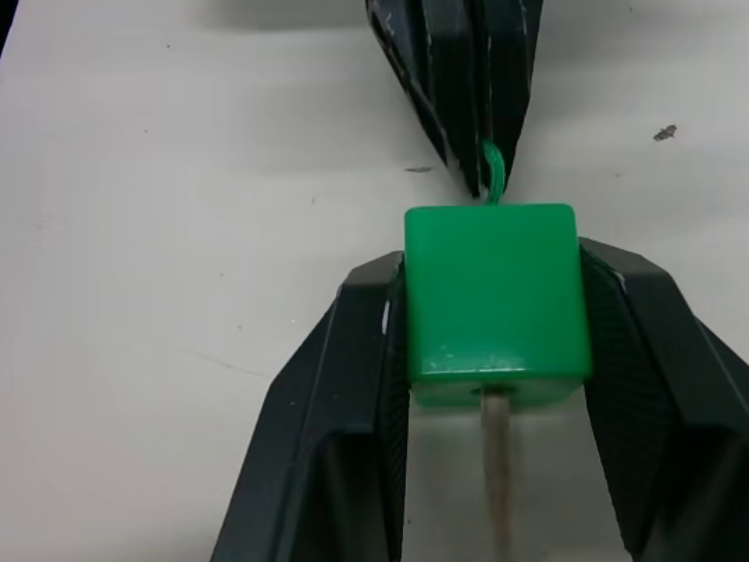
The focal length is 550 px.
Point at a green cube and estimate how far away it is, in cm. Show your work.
Position in the image: (495, 301)
Edge pixels: (494, 204), (500, 384)
Apparent size = sqrt((500 - 494)^2 + (384 - 204)^2) = 180 px
Actual size: about 2.8 cm
Depth = focal length * actual size / apparent size = 550 * 2.8 / 180 = 8.6 cm
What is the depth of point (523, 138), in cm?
12.0
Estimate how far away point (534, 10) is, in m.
0.098
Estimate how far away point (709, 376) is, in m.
0.062
